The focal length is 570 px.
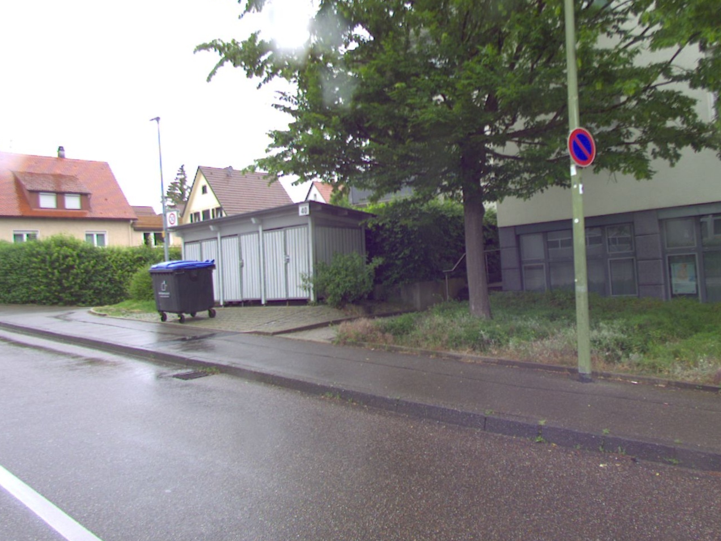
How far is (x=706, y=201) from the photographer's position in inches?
409

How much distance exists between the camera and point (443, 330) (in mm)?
8422

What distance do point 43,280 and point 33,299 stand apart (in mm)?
771

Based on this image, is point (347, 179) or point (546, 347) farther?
point (347, 179)

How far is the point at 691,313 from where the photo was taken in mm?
8430

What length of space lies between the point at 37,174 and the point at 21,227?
562 centimetres

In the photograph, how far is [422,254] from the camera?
43.8 feet

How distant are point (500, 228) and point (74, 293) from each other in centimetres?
1667

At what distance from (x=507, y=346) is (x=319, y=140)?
13.5 feet

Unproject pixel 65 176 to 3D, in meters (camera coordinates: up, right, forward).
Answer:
(7.22, -23.02, 45.31)

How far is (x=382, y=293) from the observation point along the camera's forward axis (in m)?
14.0

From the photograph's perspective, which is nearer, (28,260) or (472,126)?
(472,126)

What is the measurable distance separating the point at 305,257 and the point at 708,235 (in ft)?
27.4

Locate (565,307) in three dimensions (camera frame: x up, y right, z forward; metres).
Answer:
(-0.66, 3.84, 10.41)

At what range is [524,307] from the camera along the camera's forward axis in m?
10.6

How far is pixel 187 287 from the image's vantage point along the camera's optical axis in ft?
40.9

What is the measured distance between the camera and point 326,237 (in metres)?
13.0

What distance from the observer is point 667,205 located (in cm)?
1085

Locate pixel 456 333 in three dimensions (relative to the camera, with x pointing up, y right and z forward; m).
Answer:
(-0.90, 1.40, 8.26)

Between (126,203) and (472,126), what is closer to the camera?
(472,126)

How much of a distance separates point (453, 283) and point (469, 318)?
18.9 ft

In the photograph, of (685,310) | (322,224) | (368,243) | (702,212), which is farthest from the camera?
(368,243)

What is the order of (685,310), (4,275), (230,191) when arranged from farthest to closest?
(230,191) → (4,275) → (685,310)
